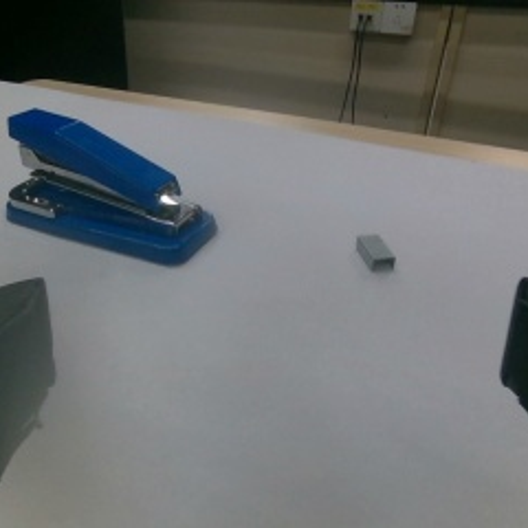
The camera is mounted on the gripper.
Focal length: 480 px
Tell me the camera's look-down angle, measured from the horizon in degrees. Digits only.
35

